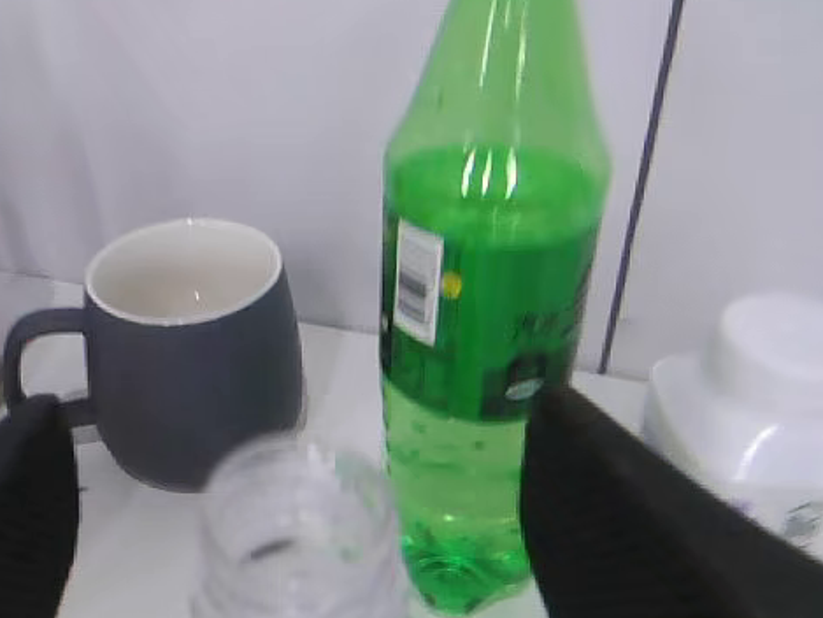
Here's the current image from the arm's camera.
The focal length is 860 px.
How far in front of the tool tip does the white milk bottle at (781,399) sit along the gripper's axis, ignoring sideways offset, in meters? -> Looking down the gripper's axis, the fingertips are behind the white milk bottle at (781,399) by 0.090 meters.
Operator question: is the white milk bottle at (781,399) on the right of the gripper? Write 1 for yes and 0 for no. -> 1
